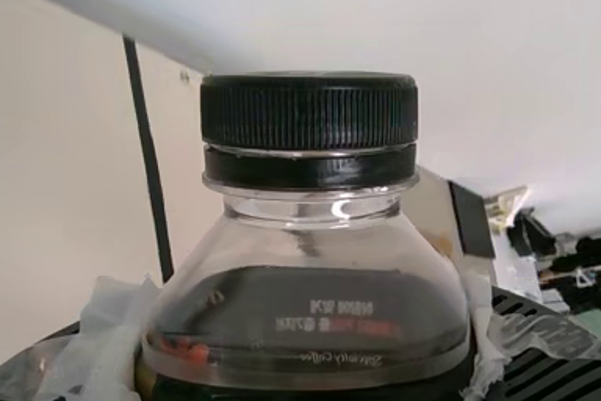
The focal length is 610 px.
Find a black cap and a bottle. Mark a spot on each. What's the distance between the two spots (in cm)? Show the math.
Black cap: pixel (338, 130), depth ≈ 9.3 cm
Bottle: pixel (304, 372), depth ≈ 9.0 cm
Difference across the image ≈ 3.7 cm
Depth difference = 9.3 − 9.0 = 0.3 cm
Distance = √(difference across the image² + depth difference²) = √(3.7² + 0.3²) = 3.7 cm
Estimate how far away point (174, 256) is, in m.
0.701
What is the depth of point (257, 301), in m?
0.095
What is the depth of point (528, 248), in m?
2.408
